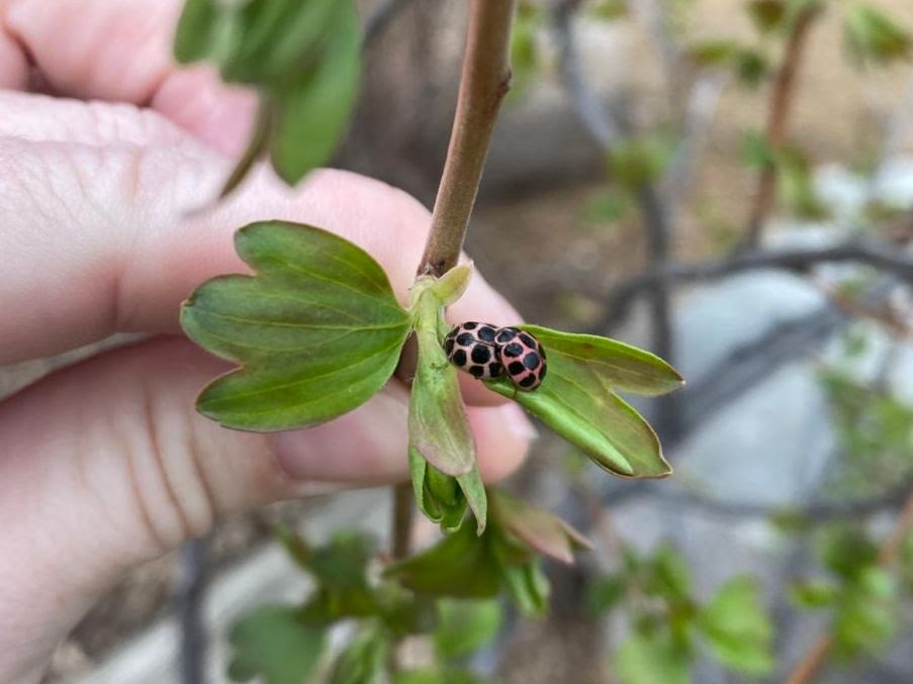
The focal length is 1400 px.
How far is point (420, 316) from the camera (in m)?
0.141
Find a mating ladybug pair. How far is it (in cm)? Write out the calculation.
Position in the image: (496, 354)
Opposite edges: (444, 337), (546, 369)
Size in the image = sqrt((546 - 444)^2 + (369 - 337)^2) = 107 px
Physical size: about 1.0 cm
Depth = focal length * physical size / size in the image = 1400 * 1.0 / 107 = 13.1 cm
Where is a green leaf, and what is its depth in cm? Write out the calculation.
Position in the image: (296, 328)
Opposite edges: (199, 409), (375, 262)
Size in the image = sqrt((375 - 199)^2 + (409 - 262)^2) = 229 px
Physical size: about 2.3 cm
Depth = focal length * physical size / size in the image = 1400 * 2.3 / 229 = 14.1 cm
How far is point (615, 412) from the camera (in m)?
0.141
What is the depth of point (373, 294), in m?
0.143
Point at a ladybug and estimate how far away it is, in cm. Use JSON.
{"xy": [474, 350], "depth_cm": 13.7}
